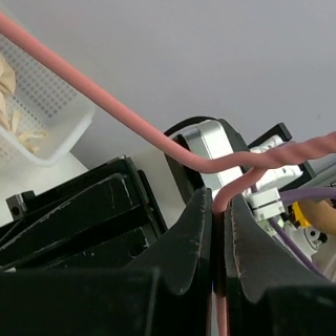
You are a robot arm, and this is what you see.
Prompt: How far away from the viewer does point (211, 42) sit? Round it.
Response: 77cm

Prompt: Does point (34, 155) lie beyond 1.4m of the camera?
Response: No

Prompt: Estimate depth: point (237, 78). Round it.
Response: 80cm

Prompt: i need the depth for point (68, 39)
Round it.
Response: 82cm

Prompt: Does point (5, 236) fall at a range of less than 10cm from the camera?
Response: No

